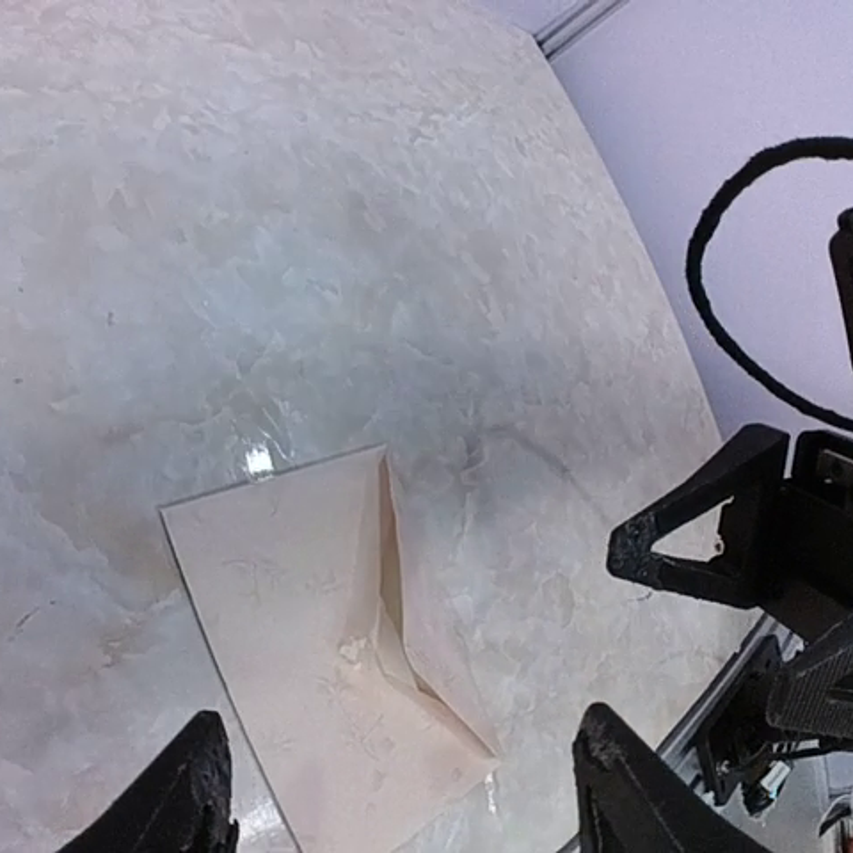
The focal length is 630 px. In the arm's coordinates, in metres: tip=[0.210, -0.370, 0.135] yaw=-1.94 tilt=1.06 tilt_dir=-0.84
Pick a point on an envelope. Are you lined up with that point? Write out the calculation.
Envelope: pixel (331, 638)
Going straight down, the gripper lands at: (159, 710)
Offset right in the image ≈ 0.068 m
Offset up in the image ≈ 0.032 m
Image right, in the arm's axes = (cos(yaw), sin(yaw)) = (cos(-1.94), sin(-1.94)) = (-0.361, -0.933)
Image up, in the arm's axes = (-sin(yaw), cos(yaw)) = (0.933, -0.361)
Move = offset right × image right + offset up × image up = 0.068 × (-0.361, -0.933) + 0.032 × (0.933, -0.361) = (0.005, -0.075) m
Goal = tip + move = (0.210, -0.370) + (0.005, -0.075) = (0.215, -0.445) m
Length of the move = √(0.005² + (-0.075)²) = 0.075 m
Lined up (within 0.02 m)? 0.075 ≥ 0.02, so no
